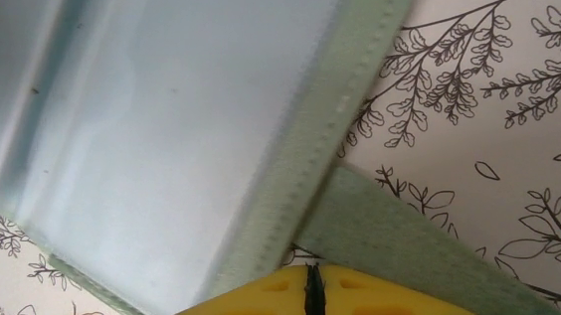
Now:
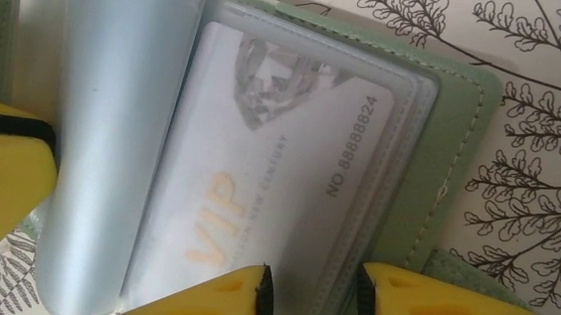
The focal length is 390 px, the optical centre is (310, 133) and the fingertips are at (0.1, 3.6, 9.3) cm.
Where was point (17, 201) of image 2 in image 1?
out of view
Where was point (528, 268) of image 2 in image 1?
[384, 110]
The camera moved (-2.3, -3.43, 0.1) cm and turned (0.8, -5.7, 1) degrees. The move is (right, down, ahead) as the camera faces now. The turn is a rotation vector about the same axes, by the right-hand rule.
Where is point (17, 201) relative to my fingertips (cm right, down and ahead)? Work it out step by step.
In image 1: out of view, so can't triangulate
Estimated depth ≈ 10.0 cm
Right of the camera = (x - centre x) · depth / focal length = (17 - 310) · 10.0 / 390 = -7.5 cm
Down from the camera = (y - centre y) · depth / focal length = (201 - 133) · 10.0 / 390 = 1.7 cm
From the fingertips = (right, down, depth) - fingertips = (-7.5, 1.7, 10.0) - (0.1, 3.6, 9.3) = (-7.6, -1.9, 0.7) cm
Is that point where the fingertips would close? no
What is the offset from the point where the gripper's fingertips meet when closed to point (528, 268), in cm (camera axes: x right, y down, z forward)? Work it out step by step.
In image 1: (384, 110)
Lens distortion: small
Without the rotation = (384, 110) rotated by (-0.8, 5.7, -1) degrees = (425, 113)
Shift in y = 113 - 268 = -155 px
Pixels from centre = 113 - 133 = -20 px
Depth = (focal length · move down - pixels from centre · move ahead) / shift = (390 · (-3.43) - (-20) · 0.1) / (-155) = (-1337.7 - (-2)) / (-155) = -1335.7 / (-155) = 8.6 cm
Right of the camera = (x - centre x) · depth / focal length = (528 - 310) · 8.6 / 390 = 4.8 cm
Down from the camera = (y - centre y) · depth / focal length = (268 - 133) · 8.6 / 390 = 3.0 cm
From the fingertips = (right, down, depth) - fingertips = (4.8, 3.0, 8.6) - (0.1, 3.6, 9.3) = (4.7, -0.6, -0.7) cm
Is that point where the fingertips would close? maybe
